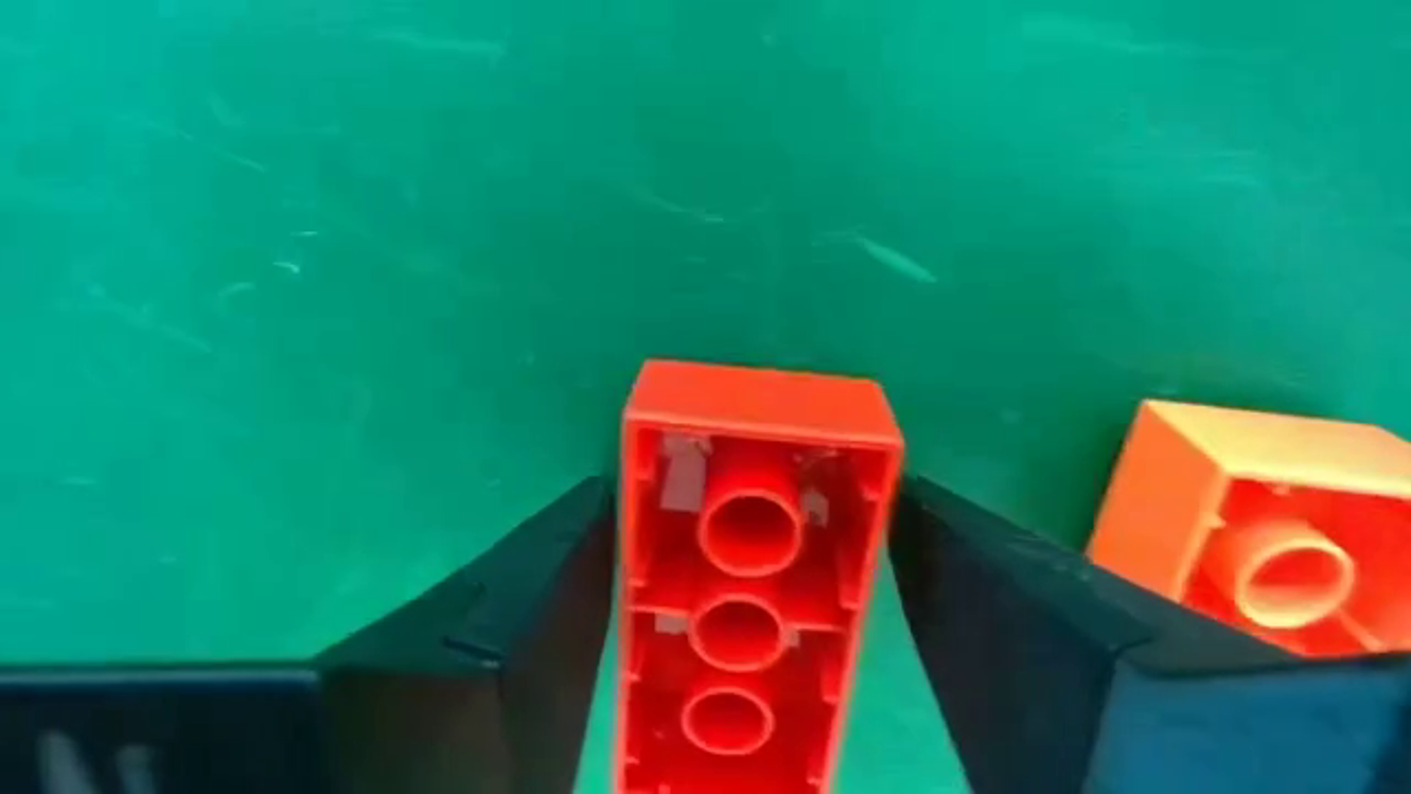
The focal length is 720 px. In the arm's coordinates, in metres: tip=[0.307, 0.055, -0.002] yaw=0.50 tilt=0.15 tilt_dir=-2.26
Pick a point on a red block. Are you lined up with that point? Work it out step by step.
Red block: pixel (746, 596)
Going straight down, the gripper lands at: (770, 519)
Error right in the picture: about -0.002 m
Error up in the picture: about -0.002 m
Picture right, in the arm's axes = (cos(yaw), sin(yaw)) = (cos(0.50), sin(0.50)) = (0.878, 0.479)
Picture up, in the arm's axes = (-sin(yaw), cos(yaw)) = (-0.479, 0.878)
Move = error right * picture right + error up * picture up = -0.002 * (0.878, 0.479) + (-0.002) * (-0.479, 0.878) = (-0.001, -0.003) m
Goal = tip + move = (0.307, 0.055) + (-0.001, -0.003) = (0.306, 0.052) m
Length of the move = sqrt((-0.001)^2 + (-0.003)^2) = 0.003 m
Lined up (within 0.02 m)? 0.003 < 0.02, so yes
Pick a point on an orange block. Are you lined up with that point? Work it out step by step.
Orange block: pixel (1240, 541)
Going straight down, the gripper lands at: (770, 519)
Error right in the picture: about 0.061 m
Error up in the picture: about 0.005 m (measured parallel to the ground, though from here the point appears below the landing spot)
Picture right, in the arm's axes = (cos(yaw), sin(yaw)) = (cos(0.50), sin(0.50)) = (0.878, 0.479)
Picture up, in the arm's axes = (-sin(yaw), cos(yaw)) = (-0.479, 0.878)
Move = error right * picture right + error up * picture up = 0.061 * (0.878, 0.479) + 0.005 * (-0.479, 0.878) = (0.051, 0.034) m
Goal = tip + move = (0.307, 0.055) + (0.051, 0.034) = (0.358, 0.089) m
Length of the move = sqrt(0.051^2 + 0.034^2) = 0.061 m
Lined up (within 0.02 m)? 0.061 >= 0.02, so no
